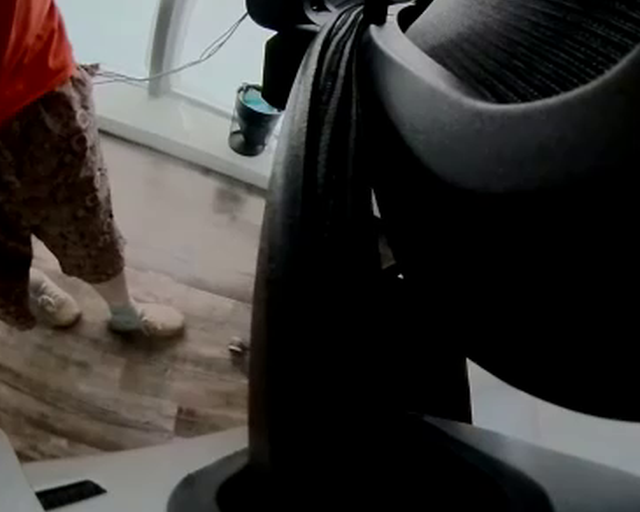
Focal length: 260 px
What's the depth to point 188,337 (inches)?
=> 35.6
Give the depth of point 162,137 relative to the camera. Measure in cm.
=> 118.2
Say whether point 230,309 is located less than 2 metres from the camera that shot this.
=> yes
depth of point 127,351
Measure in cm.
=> 79.1
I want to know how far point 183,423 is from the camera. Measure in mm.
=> 750
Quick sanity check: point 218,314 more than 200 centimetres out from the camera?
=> no
